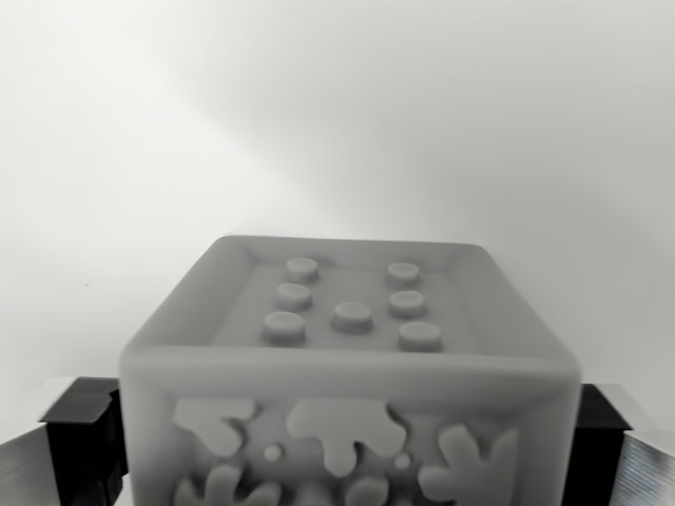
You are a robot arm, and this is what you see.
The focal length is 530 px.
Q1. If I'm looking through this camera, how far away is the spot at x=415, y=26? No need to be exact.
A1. 10 cm

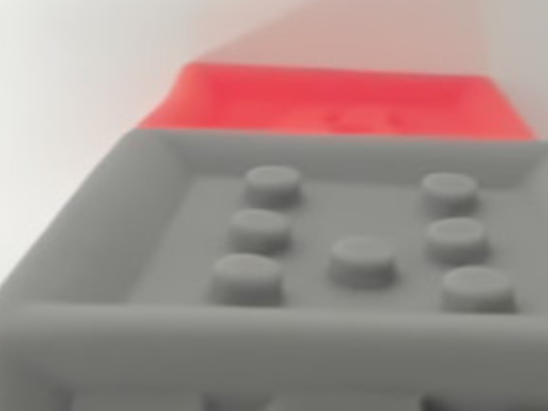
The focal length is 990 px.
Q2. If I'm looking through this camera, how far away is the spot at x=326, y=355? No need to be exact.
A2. 7 cm

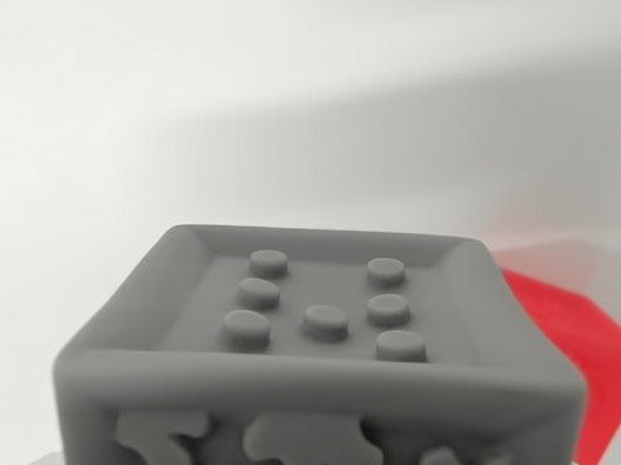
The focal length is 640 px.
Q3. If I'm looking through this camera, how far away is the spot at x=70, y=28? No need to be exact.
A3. 23 cm

